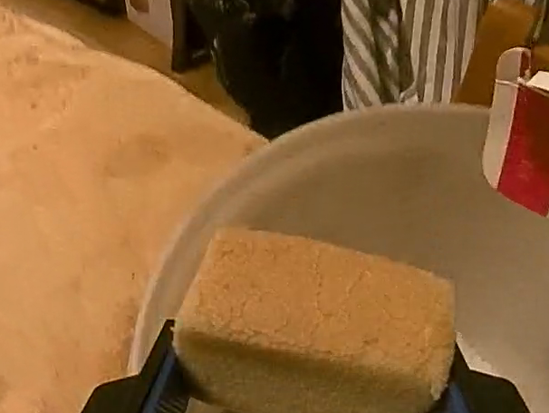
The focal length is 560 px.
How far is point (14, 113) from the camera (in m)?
0.26
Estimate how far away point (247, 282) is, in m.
0.10
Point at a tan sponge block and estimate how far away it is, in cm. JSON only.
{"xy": [296, 330], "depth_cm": 9.7}
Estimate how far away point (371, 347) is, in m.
0.10
